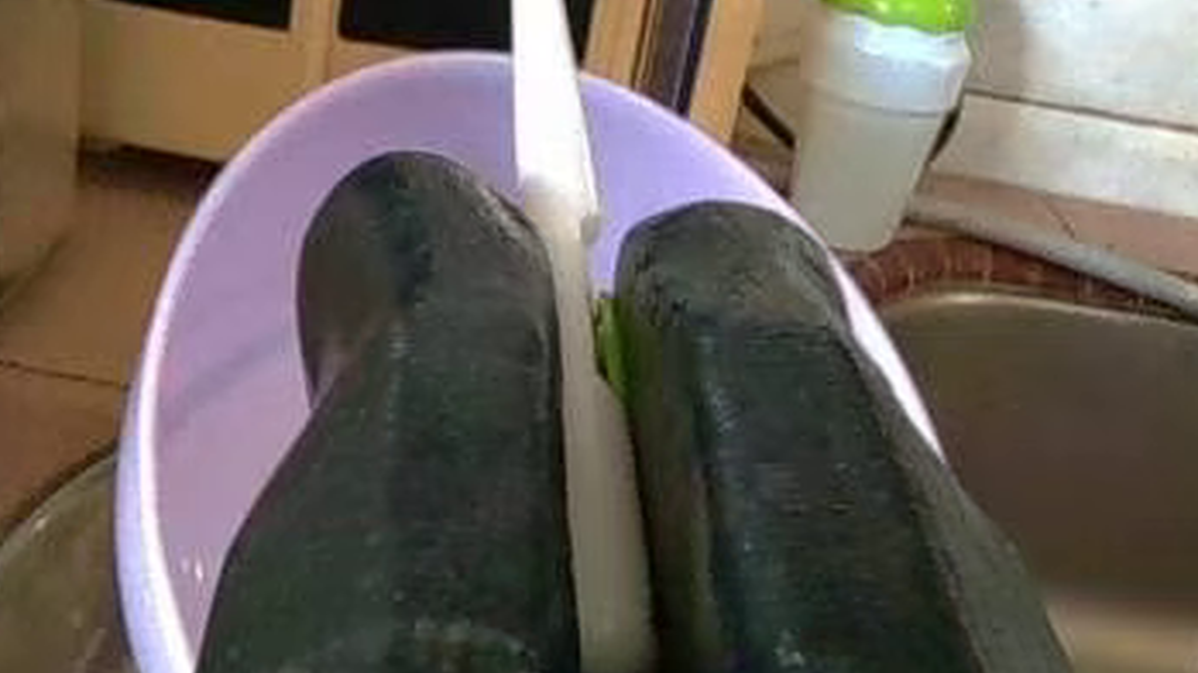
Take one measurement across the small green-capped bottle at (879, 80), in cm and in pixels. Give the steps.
True size ~ 5.1 cm
Edge pixels: (805, 62), (958, 101)
Size in the image = sqrt((958 - 805)**2 + (101 - 62)**2) = 158 px
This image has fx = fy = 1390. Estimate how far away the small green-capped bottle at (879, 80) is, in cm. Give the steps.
Depth = focal length * true size / size in the image = 1390 * 5.1 / 158 = 44.9 cm
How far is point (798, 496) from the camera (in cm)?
6.5
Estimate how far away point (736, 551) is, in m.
0.06
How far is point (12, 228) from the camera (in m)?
0.33
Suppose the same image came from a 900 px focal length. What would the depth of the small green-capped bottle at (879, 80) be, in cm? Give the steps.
Depth = focal length * true size / size in the image = 900 * 5.1 / 158 = 29.1 cm
